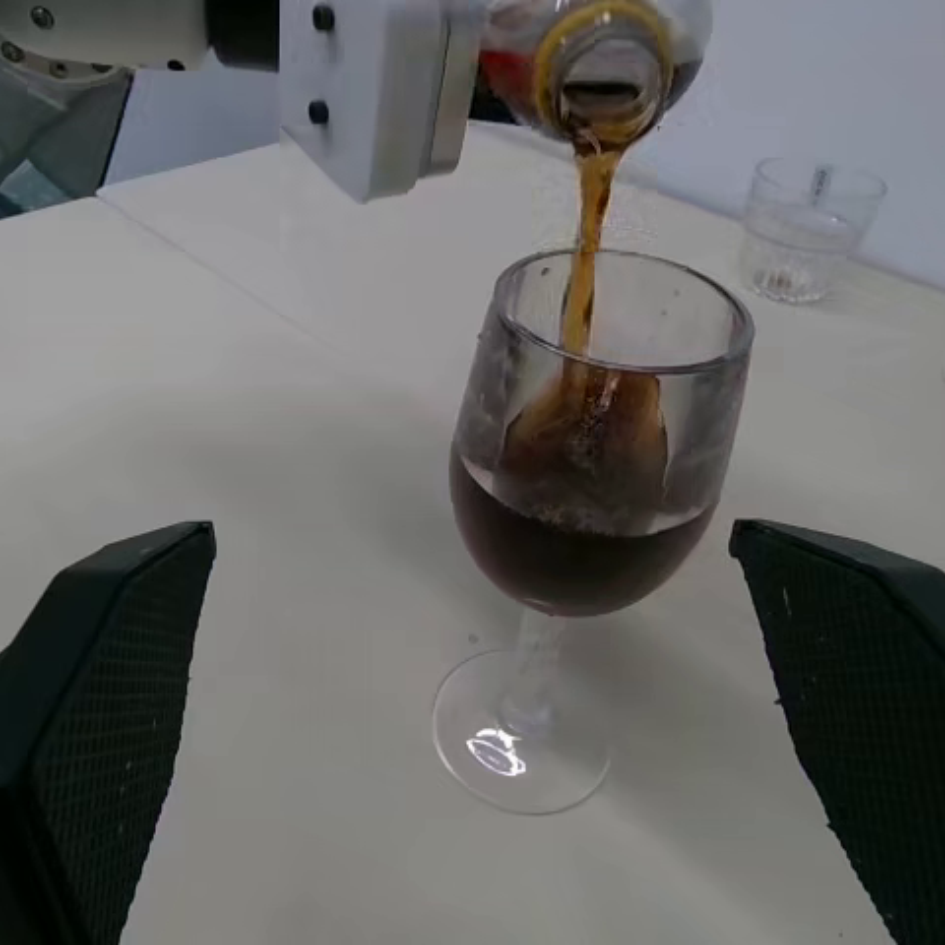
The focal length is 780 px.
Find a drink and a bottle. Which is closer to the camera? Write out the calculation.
Drink: pixel (566, 569), depth ≈ 19.0 cm
Bottle: pixel (595, 69), depth ≈ 15.3 cm
Compare the depths: 15.3 < 19.0
Closer: bottle
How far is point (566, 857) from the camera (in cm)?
25.9
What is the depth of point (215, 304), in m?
0.555
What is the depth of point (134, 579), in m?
0.074
